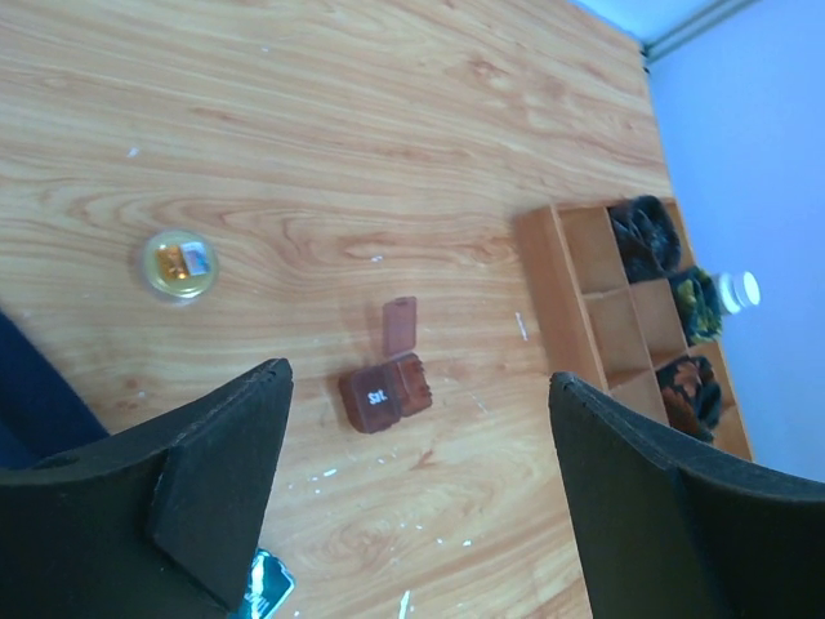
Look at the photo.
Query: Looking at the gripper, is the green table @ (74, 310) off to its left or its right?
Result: I don't see the green table anywhere in the frame.
